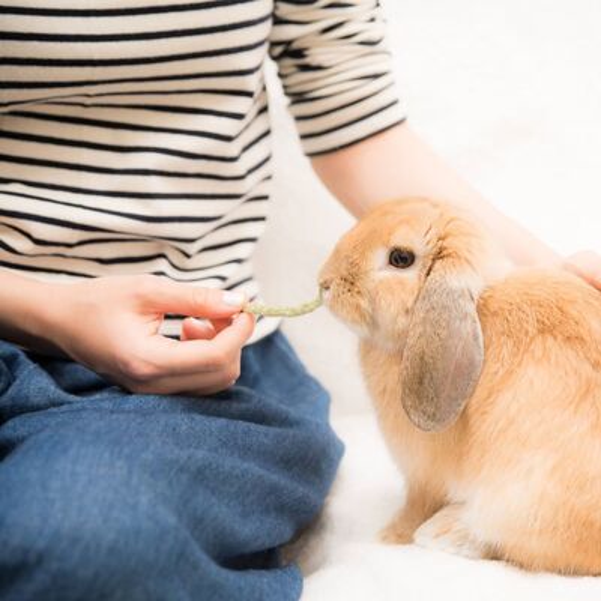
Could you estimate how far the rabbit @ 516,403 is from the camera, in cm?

Around 80.7 centimetres.

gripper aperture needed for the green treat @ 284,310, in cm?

Around 0.6 centimetres.

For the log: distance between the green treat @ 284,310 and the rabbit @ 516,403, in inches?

Around 6.8 inches.

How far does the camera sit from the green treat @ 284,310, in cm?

Around 84.9 centimetres.

